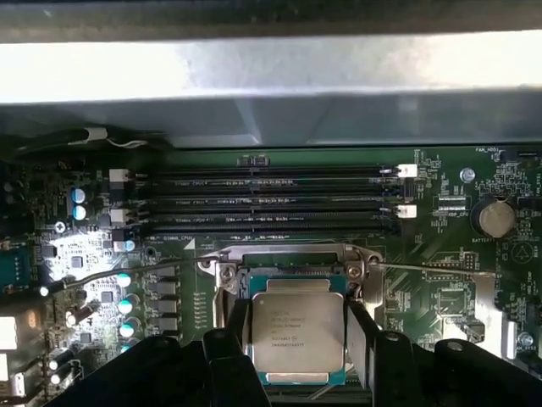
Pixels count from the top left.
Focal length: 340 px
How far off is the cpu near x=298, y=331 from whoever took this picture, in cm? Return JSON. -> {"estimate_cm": 15.5}
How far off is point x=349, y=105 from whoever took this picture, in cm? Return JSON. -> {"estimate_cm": 9.0}
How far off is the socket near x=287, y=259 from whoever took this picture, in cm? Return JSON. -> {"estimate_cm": 18.7}
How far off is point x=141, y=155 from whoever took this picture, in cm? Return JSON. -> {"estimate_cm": 18.4}
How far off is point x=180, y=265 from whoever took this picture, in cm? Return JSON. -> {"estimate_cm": 18.9}
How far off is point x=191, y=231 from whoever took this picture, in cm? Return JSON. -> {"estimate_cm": 18.7}
